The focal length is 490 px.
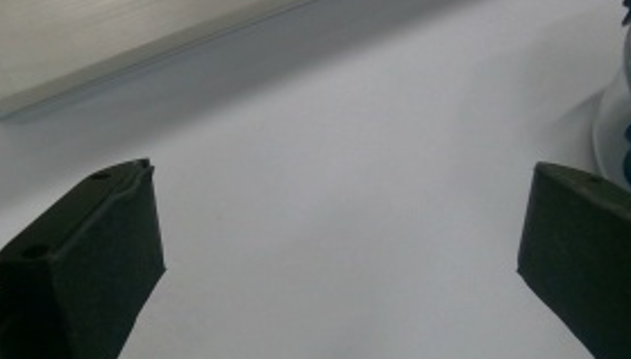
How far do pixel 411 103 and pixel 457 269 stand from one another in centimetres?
9.3

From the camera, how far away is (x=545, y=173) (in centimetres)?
9.8

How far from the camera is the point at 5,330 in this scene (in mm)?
70

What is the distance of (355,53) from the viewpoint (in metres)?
0.274

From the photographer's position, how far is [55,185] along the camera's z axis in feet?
0.693

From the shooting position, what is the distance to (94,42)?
0.241m

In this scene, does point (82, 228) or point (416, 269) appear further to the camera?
point (416, 269)

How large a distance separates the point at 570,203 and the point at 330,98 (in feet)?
0.567

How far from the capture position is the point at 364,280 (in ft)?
0.658

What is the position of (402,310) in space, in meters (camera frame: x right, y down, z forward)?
(0.035, 0.052, 0.195)

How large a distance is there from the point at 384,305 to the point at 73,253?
0.467ft

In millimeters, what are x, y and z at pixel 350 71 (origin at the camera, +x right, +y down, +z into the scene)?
(19, -57, 266)

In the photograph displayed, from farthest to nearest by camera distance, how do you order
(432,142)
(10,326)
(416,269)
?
(432,142) → (416,269) → (10,326)

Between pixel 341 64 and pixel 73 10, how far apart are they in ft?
0.458

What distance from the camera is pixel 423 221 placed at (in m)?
0.219

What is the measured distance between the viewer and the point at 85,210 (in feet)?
0.273

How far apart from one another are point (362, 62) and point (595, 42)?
146 mm

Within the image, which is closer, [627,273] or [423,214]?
[627,273]

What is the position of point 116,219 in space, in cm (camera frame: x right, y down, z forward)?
(-3.6, 0.7, 8.8)

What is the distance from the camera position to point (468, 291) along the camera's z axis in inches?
7.97

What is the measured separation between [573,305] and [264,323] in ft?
0.396

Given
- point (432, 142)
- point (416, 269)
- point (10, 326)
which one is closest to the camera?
point (10, 326)

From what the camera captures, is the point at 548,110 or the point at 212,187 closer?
the point at 212,187
